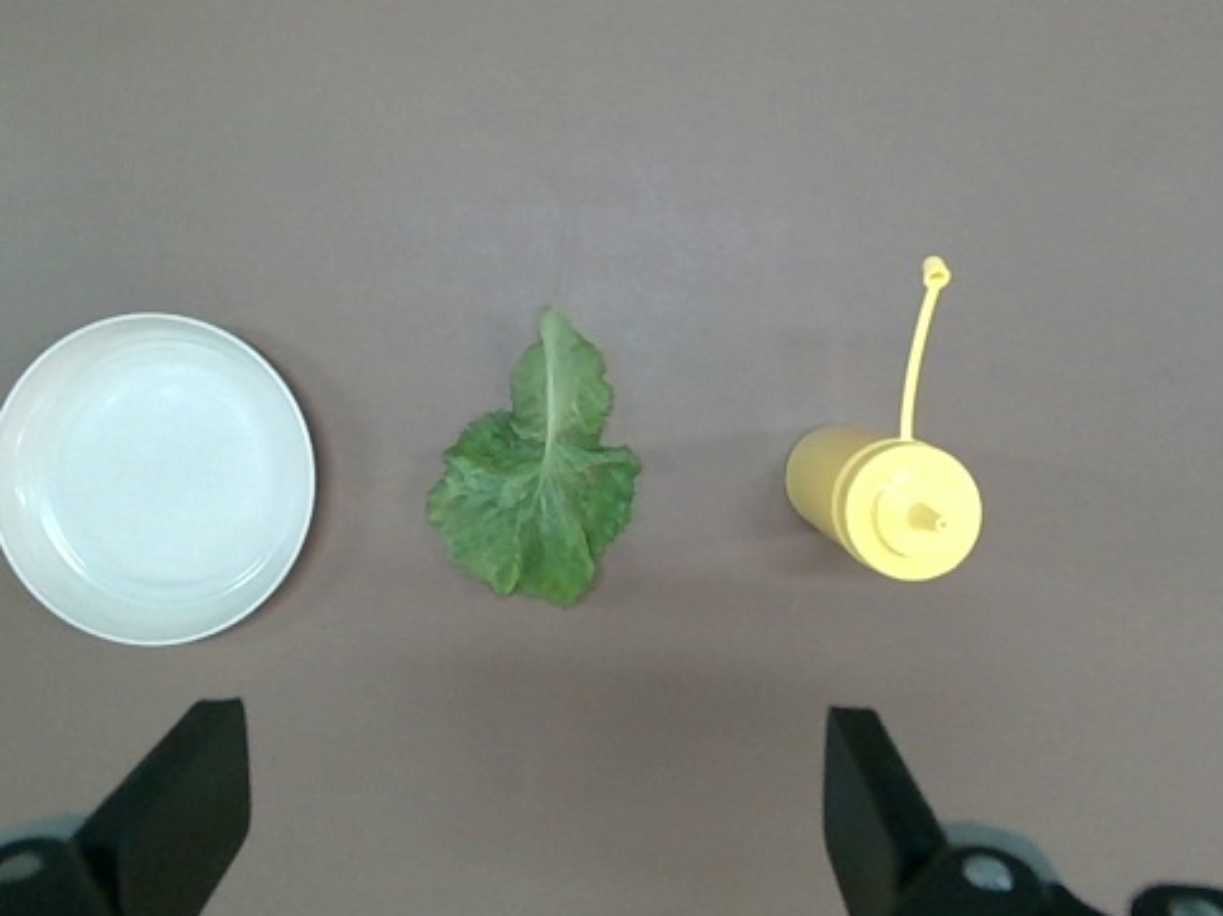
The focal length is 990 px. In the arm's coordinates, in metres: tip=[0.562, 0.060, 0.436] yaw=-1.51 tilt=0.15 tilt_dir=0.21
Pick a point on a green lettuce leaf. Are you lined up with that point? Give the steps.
Green lettuce leaf: pixel (529, 498)
Spot straight below the gripper: (602, 496)
Error right in the picture ≈ -0.044 m
Error up in the picture ≈ 0.000 m
Picture right, in the arm's axes = (cos(yaw), sin(yaw)) = (cos(-1.51), sin(-1.51)) = (0.061, -0.998)
Picture up, in the arm's axes = (-sin(yaw), cos(yaw)) = (0.998, 0.061)
Move = error right · picture right + error up · picture up = -0.044 · (0.061, -0.998) + 0.000 · (0.998, 0.061) = (-0.003, 0.044) m
Goal = tip + move = (0.562, 0.060) + (-0.003, 0.044) = (0.559, 0.104) m
Length of the move = √((-0.003)² + 0.044²) = 0.044 m
Lined up (within 0.02 m)? 0.044 ≥ 0.02, so no
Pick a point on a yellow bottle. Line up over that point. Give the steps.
Yellow bottle: pixel (894, 498)
Spot straight below the gripper: (602, 496)
Error right in the picture ≈ 0.131 m
Error up in the picture ≈ 0.012 m
Picture right, in the arm's axes = (cos(yaw), sin(yaw)) = (cos(-1.51), sin(-1.51)) = (0.061, -0.998)
Picture up, in the arm's axes = (-sin(yaw), cos(yaw)) = (0.998, 0.061)
Move = error right · picture right + error up · picture up = 0.131 · (0.061, -0.998) + 0.012 · (0.998, 0.061) = (0.020, -0.130) m
Goal = tip + move = (0.562, 0.060) + (0.020, -0.130) = (0.582, -0.070) m
Length of the move = √(0.020² + (-0.130)²) = 0.132 m
Lined up before the move (within 0.02 m)? 0.132 ≥ 0.02, so no
